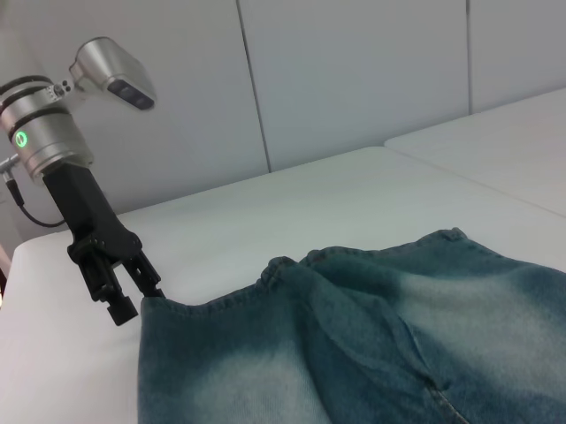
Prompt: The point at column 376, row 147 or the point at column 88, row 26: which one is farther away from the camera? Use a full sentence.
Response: Comparing how far the point at column 376, row 147 and the point at column 88, row 26 are from the camera, the farther is the point at column 376, row 147.

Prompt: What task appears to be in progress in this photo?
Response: Robotic handling of a denim item

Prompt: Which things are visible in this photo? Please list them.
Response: Robotic arm with gripper, blue denim fabric, white surface, pale panelled wall, cable

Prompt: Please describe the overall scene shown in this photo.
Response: A robotic arm with a black gripper reaches down from the left towards the edge of a piece of blue denim fabric. The fabric lies partly folded on a white surface, and a pale grey wall with vertical seams stands behind it.

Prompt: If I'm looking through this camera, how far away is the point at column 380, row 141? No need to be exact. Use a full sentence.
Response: Looking through the camera, the point at column 380, row 141 is about 93 cm away.

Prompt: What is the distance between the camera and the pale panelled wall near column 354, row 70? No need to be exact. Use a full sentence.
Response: The camera is separated from the pale panelled wall near column 354, row 70 by 87 cm.

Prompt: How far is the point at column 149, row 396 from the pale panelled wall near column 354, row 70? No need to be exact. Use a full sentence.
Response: Going straight from the point at column 149, row 396 to the pale panelled wall near column 354, row 70 covers 62 cm.

